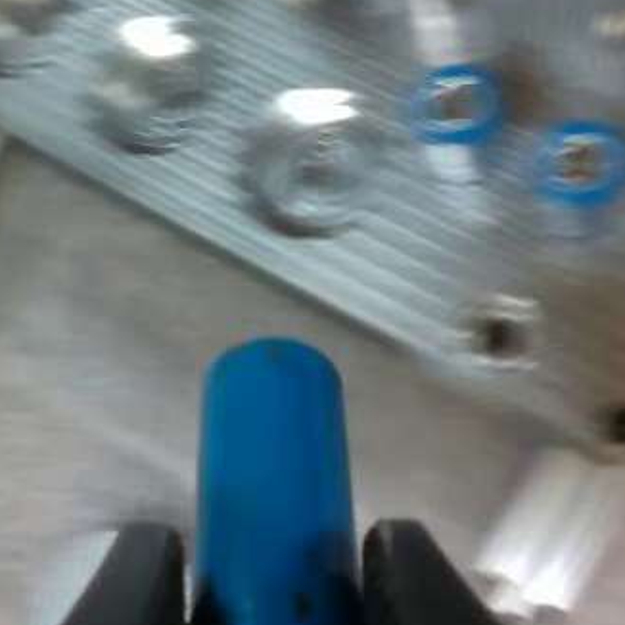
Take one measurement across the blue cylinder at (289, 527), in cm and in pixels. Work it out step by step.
Physical span ≈ 1.6 cm
Edge pixels: (198, 536), (352, 522)
Apparent span = √((352 - 198)² + (536 - 522)²) = 155 px
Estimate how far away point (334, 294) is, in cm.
30.3
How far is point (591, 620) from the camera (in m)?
0.331
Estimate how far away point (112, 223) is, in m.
0.385
